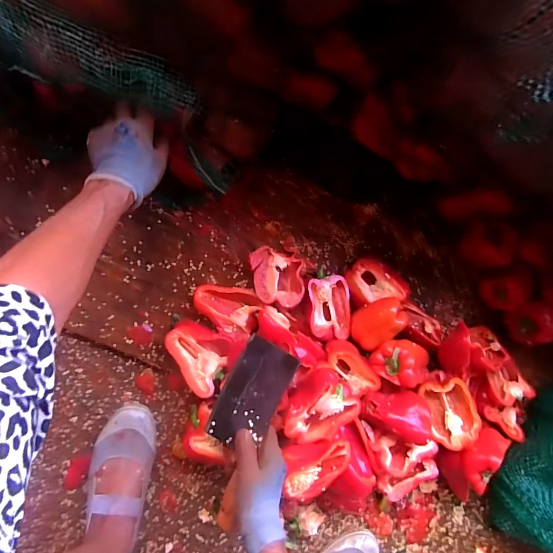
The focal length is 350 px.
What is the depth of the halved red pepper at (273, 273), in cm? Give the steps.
Endpoints: (269, 246), (269, 304)
Physical size ≈ 9.5 cm
Size in pixels = 304 - 246 = 58 px
Distance = focal length · physical size / size in pixels = 350 · 9.5 / 58 = 57.3 cm
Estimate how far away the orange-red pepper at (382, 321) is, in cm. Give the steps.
Endpoints: (351, 335), (402, 304)
Physical size ≈ 9.7 cm
Size in pixels = √((402 - 351)² + (335 - 304)²) = 60 px
Distance = focal length · physical size / size in pixels = 350 · 9.7 / 60 = 56.6 cm
